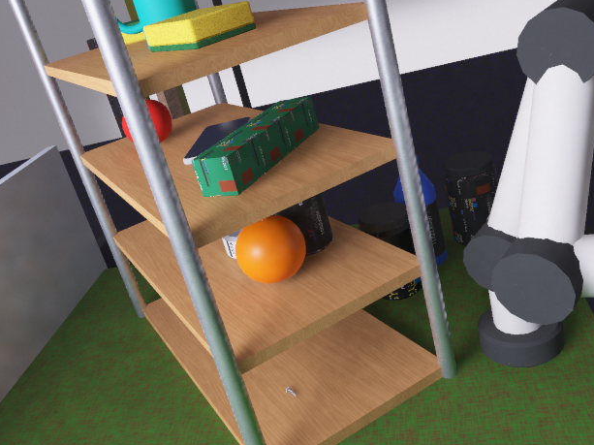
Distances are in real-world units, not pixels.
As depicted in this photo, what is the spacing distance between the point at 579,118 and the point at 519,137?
0.261ft

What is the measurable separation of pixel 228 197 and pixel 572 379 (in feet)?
1.404

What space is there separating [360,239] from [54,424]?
491 mm

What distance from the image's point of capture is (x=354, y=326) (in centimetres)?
88.4

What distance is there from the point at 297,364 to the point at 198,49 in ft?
1.415

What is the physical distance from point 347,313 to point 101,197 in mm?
513

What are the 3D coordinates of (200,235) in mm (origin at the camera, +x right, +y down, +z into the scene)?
(-87, 11, 571)

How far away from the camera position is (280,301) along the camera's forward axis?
0.708m

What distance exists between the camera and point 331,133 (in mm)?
743

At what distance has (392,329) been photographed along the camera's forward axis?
2.804 ft

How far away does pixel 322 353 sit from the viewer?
2.775ft

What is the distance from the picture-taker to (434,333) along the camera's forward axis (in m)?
0.740

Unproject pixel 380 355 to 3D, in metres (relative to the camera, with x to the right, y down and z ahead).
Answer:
(0.105, 0.168, 0.811)

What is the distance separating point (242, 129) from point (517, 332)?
393 millimetres

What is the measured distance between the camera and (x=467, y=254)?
72.0 centimetres

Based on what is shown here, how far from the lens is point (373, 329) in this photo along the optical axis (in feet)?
2.841

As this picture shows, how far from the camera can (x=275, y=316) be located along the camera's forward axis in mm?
683

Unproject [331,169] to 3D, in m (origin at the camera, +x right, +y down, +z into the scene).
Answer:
(0.035, -0.053, 0.631)
